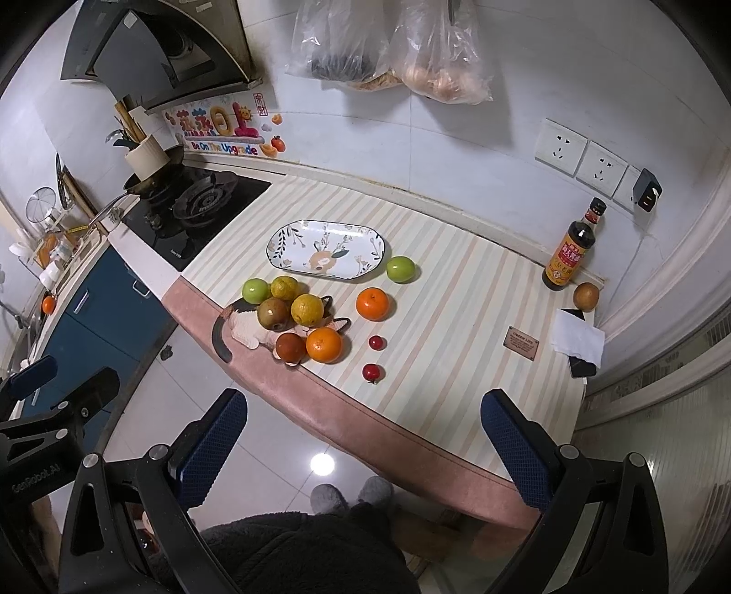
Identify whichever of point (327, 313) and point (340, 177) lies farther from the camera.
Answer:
That's point (340, 177).
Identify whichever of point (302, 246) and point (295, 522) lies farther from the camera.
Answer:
That's point (302, 246).
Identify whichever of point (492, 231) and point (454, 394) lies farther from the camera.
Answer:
That's point (492, 231).
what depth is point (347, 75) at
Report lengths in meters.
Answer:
Roughly 0.377 meters from the viewpoint.
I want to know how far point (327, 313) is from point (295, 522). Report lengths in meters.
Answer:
Just about 0.393 meters.
